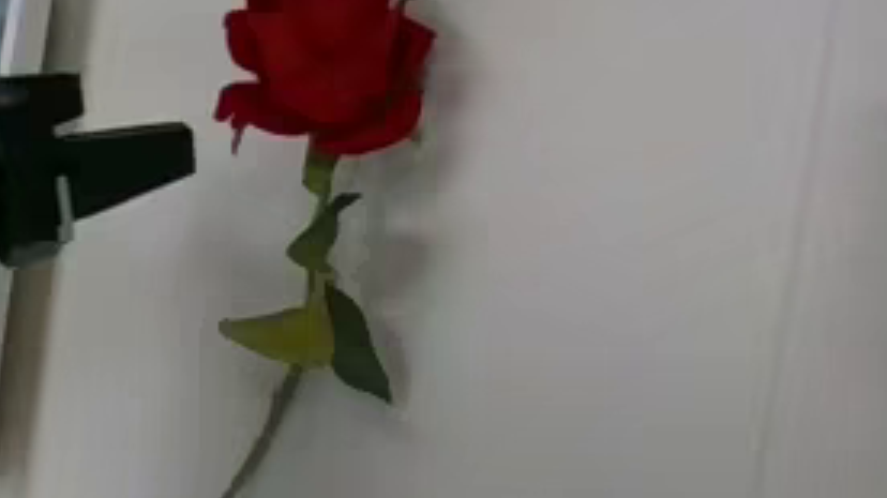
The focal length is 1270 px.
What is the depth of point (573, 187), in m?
0.477
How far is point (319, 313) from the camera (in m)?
0.561
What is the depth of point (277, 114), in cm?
53.6
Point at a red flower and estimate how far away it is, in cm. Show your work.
Location: (339, 59)
Opposite edges: (229, 44), (424, 70)
Span in the image = sqrt((424 - 229)**2 + (70 - 44)**2) = 197 px
Physical span ~ 8.5 cm
Distance from the camera = focal length * physical span / span in the image = 1270 * 8.5 / 197 = 54.8 cm
